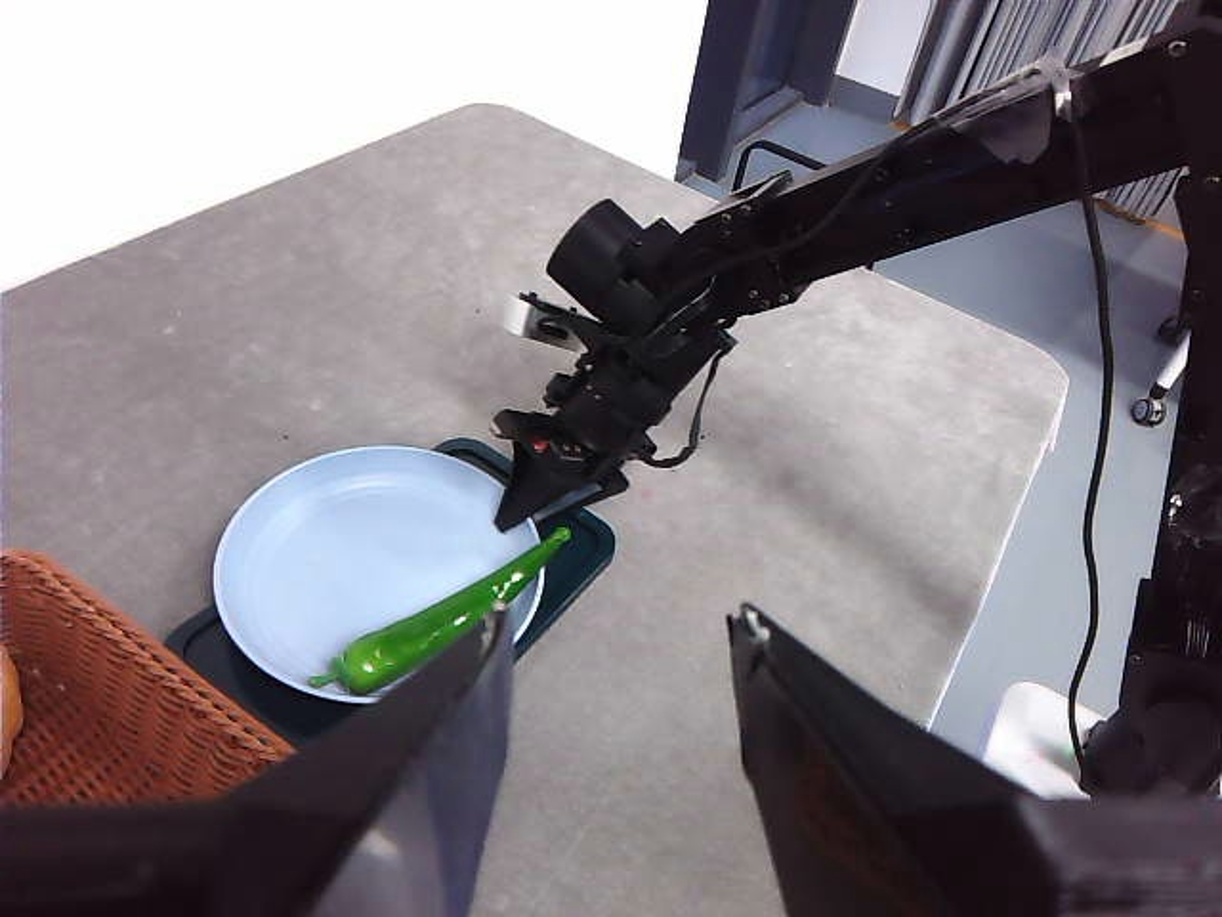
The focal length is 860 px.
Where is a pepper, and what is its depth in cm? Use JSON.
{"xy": [379, 658], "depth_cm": 51.8}
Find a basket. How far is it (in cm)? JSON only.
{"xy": [125, 726], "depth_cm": 46.1}
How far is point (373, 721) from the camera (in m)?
0.09
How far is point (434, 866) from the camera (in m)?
0.09
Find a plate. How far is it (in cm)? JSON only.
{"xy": [354, 539], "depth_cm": 59.5}
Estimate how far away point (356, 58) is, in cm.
92.2
